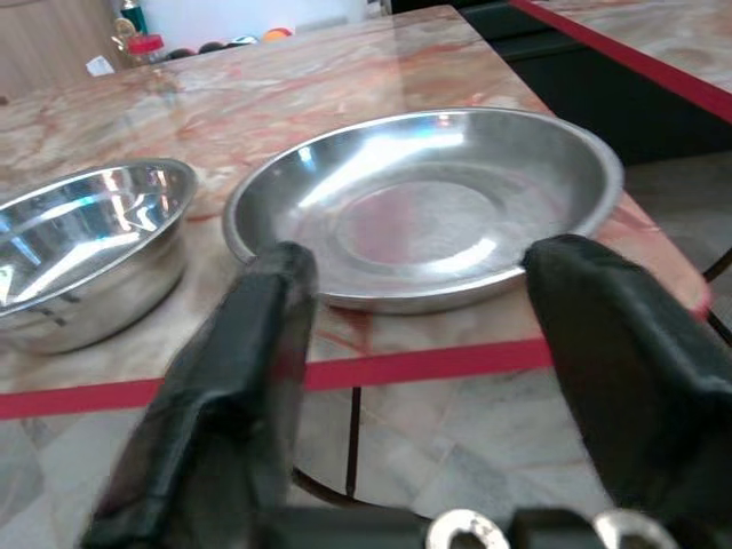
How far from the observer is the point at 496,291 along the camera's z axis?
7.04 inches

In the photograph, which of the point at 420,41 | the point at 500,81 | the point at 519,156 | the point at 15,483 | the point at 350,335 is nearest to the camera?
the point at 350,335

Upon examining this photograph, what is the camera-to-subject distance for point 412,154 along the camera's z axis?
29.5 cm

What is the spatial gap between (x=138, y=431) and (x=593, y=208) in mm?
197

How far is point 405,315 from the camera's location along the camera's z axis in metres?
0.195

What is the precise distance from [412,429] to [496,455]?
180mm

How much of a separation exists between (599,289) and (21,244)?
292mm

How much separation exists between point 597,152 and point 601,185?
25 mm

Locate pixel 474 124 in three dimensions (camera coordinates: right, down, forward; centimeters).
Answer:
(6.8, -9.2, 28.3)

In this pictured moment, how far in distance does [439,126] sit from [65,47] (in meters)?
1.216

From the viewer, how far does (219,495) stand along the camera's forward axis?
0.063 meters

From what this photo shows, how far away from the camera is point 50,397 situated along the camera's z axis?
0.647 feet

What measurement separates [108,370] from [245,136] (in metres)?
0.308

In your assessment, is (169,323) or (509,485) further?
(509,485)

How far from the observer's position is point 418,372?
18.8 centimetres

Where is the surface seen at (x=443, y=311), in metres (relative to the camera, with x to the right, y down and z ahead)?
(0.033, 0.017, 0.195)

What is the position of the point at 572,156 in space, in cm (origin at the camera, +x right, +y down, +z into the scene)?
(11.0, -6.1, 24.0)

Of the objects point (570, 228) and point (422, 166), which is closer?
point (570, 228)

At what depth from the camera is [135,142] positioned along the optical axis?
50.3 centimetres

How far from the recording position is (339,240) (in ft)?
0.825

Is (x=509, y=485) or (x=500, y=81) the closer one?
(x=500, y=81)

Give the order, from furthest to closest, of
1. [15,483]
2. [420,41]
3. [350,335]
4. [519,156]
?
[15,483], [420,41], [519,156], [350,335]

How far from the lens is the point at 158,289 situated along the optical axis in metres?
0.228
